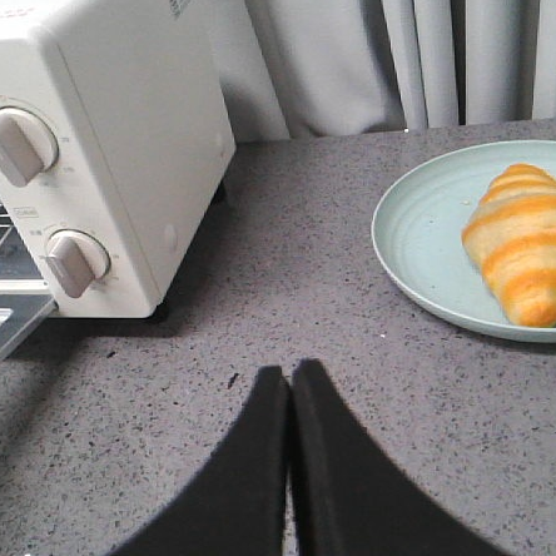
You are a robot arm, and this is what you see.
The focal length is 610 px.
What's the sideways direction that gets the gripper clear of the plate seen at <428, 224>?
left
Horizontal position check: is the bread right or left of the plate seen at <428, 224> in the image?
right
